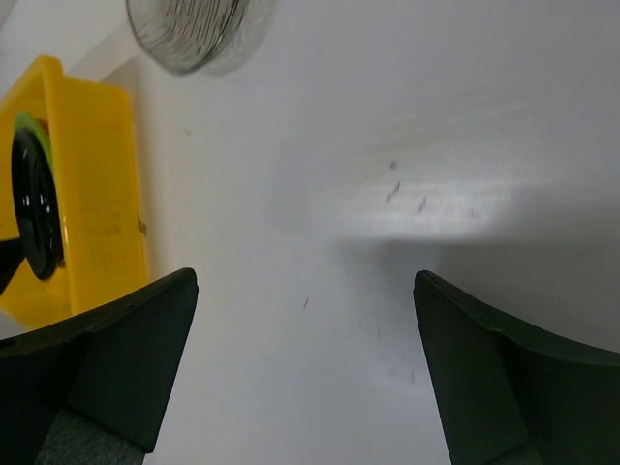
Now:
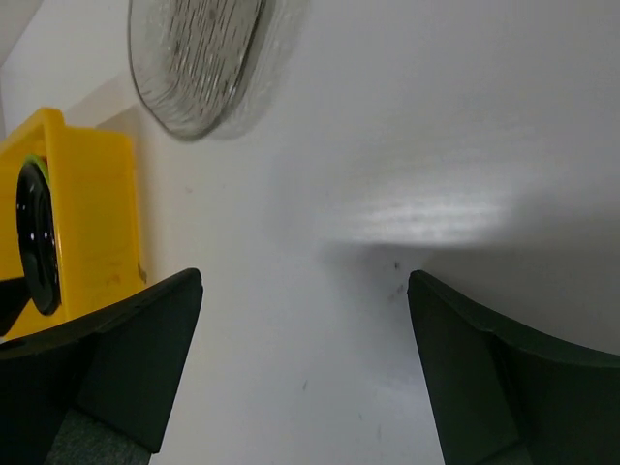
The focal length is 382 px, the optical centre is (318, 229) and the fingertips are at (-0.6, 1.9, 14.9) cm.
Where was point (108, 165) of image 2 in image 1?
[106, 116]
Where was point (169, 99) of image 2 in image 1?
[166, 41]
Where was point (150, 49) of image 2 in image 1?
out of view
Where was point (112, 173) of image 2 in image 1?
[111, 124]
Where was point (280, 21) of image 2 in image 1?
out of view
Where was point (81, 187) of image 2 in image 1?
[80, 139]
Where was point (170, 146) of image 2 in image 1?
[166, 82]
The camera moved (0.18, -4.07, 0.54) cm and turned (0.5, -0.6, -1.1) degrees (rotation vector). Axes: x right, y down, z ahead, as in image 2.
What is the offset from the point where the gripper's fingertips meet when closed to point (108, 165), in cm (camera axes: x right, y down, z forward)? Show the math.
Same point in image 1: (106, 116)
Lens distortion: small
Corrected for the turn = (106, 116) rotated by (-0.5, 0.6, 1.1) degrees = (114, 116)
Shift in y = 116 - 165 = -49 px
Pixels from centre = 116 - 229 = -113 px
Depth = (focal length · move down - pixels from centre · move ahead) / shift = (382 · (-4.07) - (-113) · 0.54) / (-49) = (-1554.74 - (-61.02)) / (-49) = -1493.72 / (-49) = 30.5 cm
Right of the camera ≈ -17.0 cm
Down from the camera ≈ -5.2 cm
From the fingertips = (right, down, depth) - fingertips = (-17.0, -5.2, 30.5) - (-0.6, 1.9, 14.9) = (-16.4, -7.1, 15.6) cm
Between the fingers? no
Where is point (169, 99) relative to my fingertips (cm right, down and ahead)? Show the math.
Same point in image 1: (166, 41)
Lens distortion: small
Corrected for the turn = (166, 41) rotated by (-0.5, 0.6, 1.1) degrees = (175, 43)
Shift in y = 43 - 99 = -56 px
Pixels from centre = 43 - 229 = -186 px
Depth = (focal length · move down - pixels from centre · move ahead) / shift = (382 · (-4.07) - (-186) · 0.54) / (-56) = (-1554.74 - (-100.44)) / (-56) = -1454.3 / (-56) = 26.0 cm
Right of the camera ≈ -10.3 cm
Down from the camera ≈ -8.9 cm
From the fingertips = (right, down, depth) - fingertips = (-10.3, -8.9, 26.0) - (-0.6, 1.9, 14.9) = (-9.7, -10.8, 11.1) cm
Between the fingers? no
